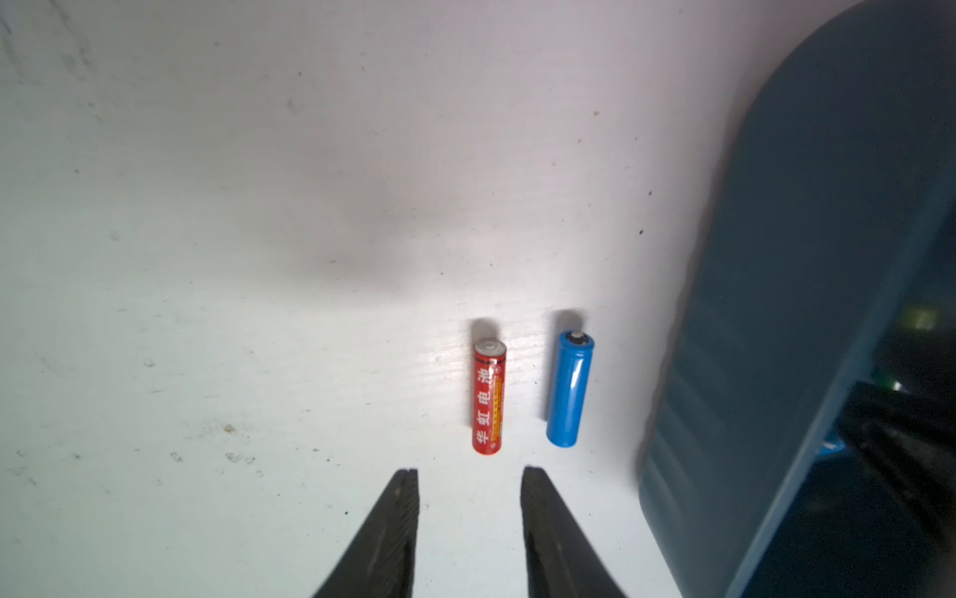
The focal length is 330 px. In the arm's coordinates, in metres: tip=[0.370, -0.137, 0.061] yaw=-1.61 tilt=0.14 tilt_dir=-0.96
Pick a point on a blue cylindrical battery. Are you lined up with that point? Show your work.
Blue cylindrical battery: pixel (575, 345)
Going straight down, the gripper lands at: (461, 375)
Offset right in the image ~ 0.043 m
Offset up in the image ~ 0.018 m
Image right, in the arm's axes = (cos(yaw), sin(yaw)) = (cos(-1.61), sin(-1.61)) = (-0.039, -0.999)
Image up, in the arm's axes = (-sin(yaw), cos(yaw)) = (0.999, -0.039)
Move = offset right * image right + offset up * image up = 0.043 * (-0.039, -0.999) + 0.018 * (0.999, -0.039) = (0.016, -0.044) m
New position = tip + move = (0.370, -0.137) + (0.016, -0.044) = (0.386, -0.181) m
Length of the move = sqrt(0.016**2 + (-0.044)**2) = 0.047 m
Lined up (within 0.02 m)? 0.047 >= 0.02, so no
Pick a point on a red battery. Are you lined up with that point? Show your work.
Red battery: pixel (489, 347)
Going straight down, the gripper lands at: (461, 375)
Offset right in the image ~ 0.010 m
Offset up in the image ~ 0.016 m
Image right, in the arm's axes = (cos(yaw), sin(yaw)) = (cos(-1.61), sin(-1.61)) = (-0.039, -0.999)
Image up, in the arm's axes = (-sin(yaw), cos(yaw)) = (0.999, -0.039)
Move = offset right * image right + offset up * image up = 0.010 * (-0.039, -0.999) + 0.016 * (0.999, -0.039) = (0.016, -0.011) m
New position = tip + move = (0.370, -0.137) + (0.016, -0.011) = (0.386, -0.148) m
Length of the move = sqrt(0.016**2 + (-0.011)**2) = 0.019 m
Lined up (within 0.02 m)? 0.019 < 0.02, so yes
